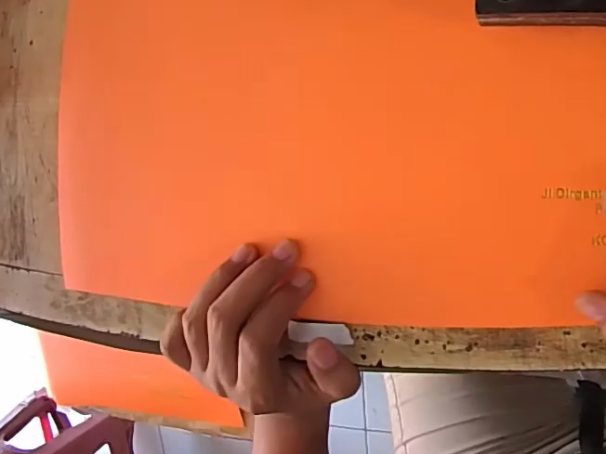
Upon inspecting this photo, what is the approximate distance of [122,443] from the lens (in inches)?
52.39

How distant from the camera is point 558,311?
0.884ft

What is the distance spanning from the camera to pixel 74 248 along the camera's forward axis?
0.373 meters

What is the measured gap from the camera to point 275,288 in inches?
11.68

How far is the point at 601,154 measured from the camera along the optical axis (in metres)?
0.250

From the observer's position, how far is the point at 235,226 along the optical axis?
0.326 metres

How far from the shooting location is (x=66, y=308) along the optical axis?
388 millimetres

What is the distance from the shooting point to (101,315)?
0.374 meters
